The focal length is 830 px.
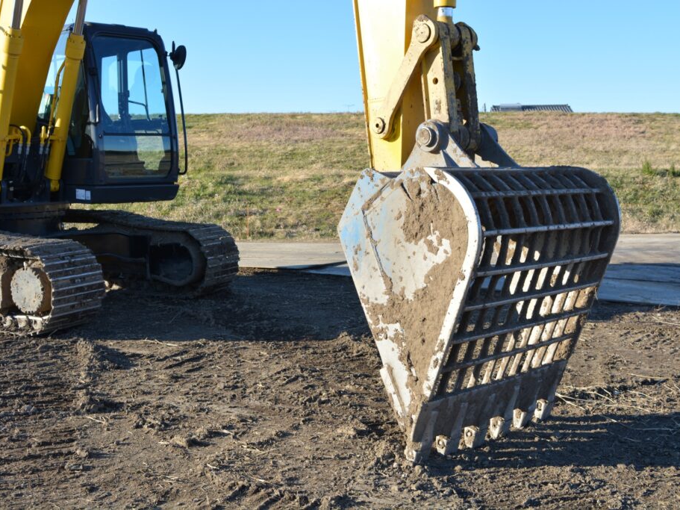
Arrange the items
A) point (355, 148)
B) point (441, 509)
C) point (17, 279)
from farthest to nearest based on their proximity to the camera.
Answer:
1. point (355, 148)
2. point (17, 279)
3. point (441, 509)

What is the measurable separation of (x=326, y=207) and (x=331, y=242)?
313 inches

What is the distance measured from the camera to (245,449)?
431 cm

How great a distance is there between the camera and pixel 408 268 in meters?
4.15

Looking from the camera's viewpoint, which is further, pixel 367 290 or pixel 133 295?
pixel 133 295

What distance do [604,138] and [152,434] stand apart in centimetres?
3954

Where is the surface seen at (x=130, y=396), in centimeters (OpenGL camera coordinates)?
(-133, -89, -526)

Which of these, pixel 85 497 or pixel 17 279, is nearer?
pixel 85 497

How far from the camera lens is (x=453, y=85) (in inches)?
205

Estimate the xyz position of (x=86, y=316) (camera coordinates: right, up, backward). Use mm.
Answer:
(-2159, -529, -7089)

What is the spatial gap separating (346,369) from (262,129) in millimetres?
37827

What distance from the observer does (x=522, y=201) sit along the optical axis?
14.5 feet

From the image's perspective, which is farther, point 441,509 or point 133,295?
point 133,295

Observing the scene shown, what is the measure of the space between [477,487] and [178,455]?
152 centimetres

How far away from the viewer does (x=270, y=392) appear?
17.4 ft

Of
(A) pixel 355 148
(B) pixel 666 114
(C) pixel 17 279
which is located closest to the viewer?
(C) pixel 17 279

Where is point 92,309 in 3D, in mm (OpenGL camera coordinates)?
(-2083, -459, -7003)

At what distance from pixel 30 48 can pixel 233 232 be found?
916 cm

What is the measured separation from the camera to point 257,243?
14.1 m

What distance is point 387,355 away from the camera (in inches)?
168

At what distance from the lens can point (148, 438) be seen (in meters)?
4.50

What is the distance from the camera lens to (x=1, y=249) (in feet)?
22.8

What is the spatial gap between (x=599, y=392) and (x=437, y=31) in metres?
2.53
